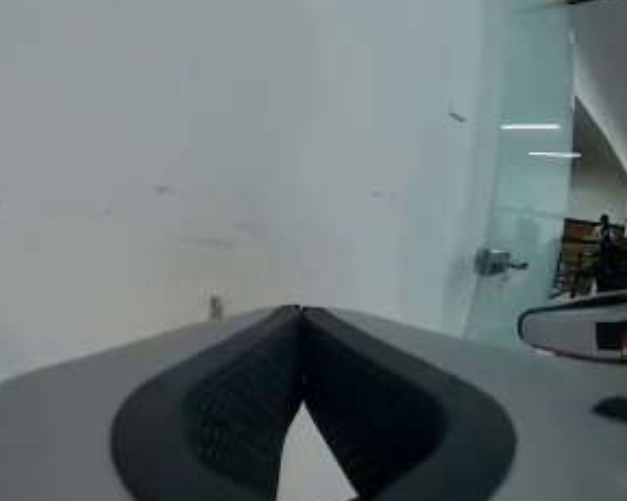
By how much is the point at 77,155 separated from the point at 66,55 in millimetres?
160

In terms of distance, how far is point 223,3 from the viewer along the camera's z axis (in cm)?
46.4

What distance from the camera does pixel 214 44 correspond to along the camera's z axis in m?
0.484

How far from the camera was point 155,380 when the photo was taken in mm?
74

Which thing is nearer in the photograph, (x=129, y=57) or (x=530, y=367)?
(x=530, y=367)

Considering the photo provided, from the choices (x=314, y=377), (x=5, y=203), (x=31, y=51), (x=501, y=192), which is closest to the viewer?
(x=314, y=377)

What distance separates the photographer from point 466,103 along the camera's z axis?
91.6 centimetres

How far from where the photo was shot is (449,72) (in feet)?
2.754

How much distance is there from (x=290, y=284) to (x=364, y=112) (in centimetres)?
42.0

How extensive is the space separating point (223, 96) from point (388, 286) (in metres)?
0.630

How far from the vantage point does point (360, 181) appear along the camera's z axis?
2.446ft

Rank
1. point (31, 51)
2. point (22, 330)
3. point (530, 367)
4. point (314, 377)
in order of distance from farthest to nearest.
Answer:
point (22, 330), point (31, 51), point (314, 377), point (530, 367)

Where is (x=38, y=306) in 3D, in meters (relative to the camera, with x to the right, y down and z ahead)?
(-0.442, 0.119, 0.462)

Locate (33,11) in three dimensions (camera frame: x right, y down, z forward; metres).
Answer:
(-0.437, -0.329, 0.315)

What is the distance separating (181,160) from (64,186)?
0.643 ft

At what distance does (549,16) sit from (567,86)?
0.369m

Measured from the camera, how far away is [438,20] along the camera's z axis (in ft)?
2.526

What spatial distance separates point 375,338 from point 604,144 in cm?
461.6

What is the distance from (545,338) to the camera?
210 mm

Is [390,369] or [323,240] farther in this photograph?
[323,240]

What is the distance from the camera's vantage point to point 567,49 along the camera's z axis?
4.125ft

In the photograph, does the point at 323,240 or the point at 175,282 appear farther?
the point at 323,240

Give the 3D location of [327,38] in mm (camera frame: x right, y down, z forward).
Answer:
(34, -446, 598)
